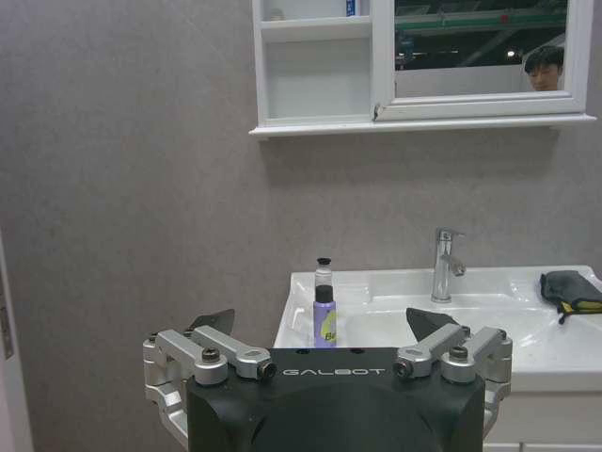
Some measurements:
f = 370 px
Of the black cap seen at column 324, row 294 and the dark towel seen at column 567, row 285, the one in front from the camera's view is the black cap.
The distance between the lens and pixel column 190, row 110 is 0.983 m.
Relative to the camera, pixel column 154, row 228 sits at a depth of 1.032 m.
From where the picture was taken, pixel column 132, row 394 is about 1.109 m away.
